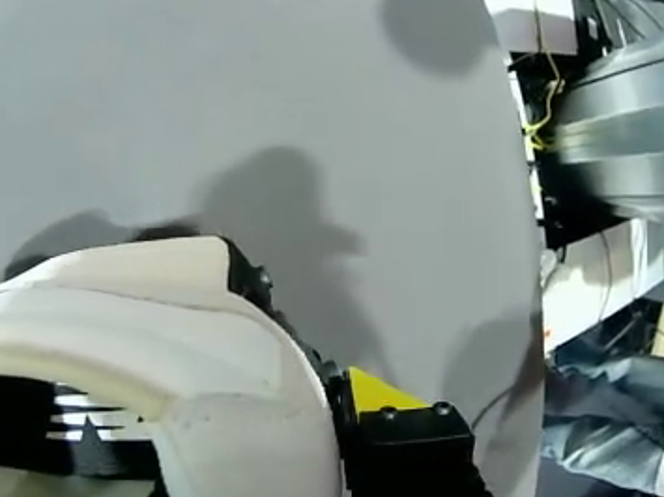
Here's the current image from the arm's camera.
Need depth of the spot at <333, 273> from the camera. Answer in millimetres. Format: JSON
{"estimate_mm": 373}
Camera-to-spot at <500, 440> range in millimetres? Format: JSON
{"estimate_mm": 447}
The spot at <388, 260> — depth in millimetres? Format: JSON
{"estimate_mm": 384}
Of the spot at <605, 292> and the spot at <380, 55>, is the latter farther from the camera? Format: JSON
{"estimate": false}
Distance of the spot at <476, 191> from the lens in millimetres? Format: JSON
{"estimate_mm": 400}
Estimate the true distance between the spot at <380, 55> and the spot at <388, 260>. Answer in millimetres. Format: JSON
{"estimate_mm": 207}
What's the distance between the spot at <500, 440> and the spot at <375, 206> in millimetres? Format: JSON
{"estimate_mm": 354}
Find the distance between the spot at <375, 206> and the camera. Answer in millimetres. Format: JSON
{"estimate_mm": 376}
